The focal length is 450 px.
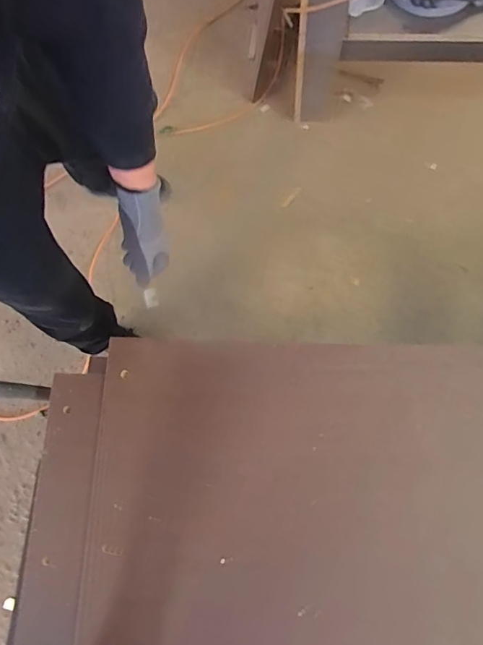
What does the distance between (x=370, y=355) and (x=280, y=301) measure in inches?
25.35

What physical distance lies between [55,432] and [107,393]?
112 millimetres

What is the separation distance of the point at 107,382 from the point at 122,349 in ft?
0.194

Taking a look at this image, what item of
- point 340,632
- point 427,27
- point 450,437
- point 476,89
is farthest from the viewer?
point 476,89

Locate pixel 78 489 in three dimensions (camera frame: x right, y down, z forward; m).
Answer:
(-0.262, 0.268, 0.719)

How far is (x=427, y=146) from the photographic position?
1.505 meters

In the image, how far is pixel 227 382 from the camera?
0.737 m

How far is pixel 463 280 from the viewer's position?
1.400 meters

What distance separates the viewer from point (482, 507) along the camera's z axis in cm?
67.2

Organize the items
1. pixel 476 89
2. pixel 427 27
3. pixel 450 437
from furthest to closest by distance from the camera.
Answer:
pixel 476 89 → pixel 427 27 → pixel 450 437

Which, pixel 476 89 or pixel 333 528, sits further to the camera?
pixel 476 89

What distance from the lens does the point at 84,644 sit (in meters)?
0.642

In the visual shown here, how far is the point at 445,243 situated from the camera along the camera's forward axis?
1446mm

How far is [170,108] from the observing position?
152.1 centimetres

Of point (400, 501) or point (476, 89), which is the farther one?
point (476, 89)

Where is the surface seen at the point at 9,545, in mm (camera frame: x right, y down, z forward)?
(-664, 637, 1277)

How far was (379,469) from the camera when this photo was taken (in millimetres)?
692

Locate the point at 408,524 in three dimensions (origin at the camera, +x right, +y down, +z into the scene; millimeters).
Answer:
(253, 304, 669)

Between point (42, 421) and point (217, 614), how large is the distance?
918 millimetres

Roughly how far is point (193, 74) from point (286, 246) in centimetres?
68.7

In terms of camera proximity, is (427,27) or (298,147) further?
(298,147)

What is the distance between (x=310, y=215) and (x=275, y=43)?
65.4cm

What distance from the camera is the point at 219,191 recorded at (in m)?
1.495
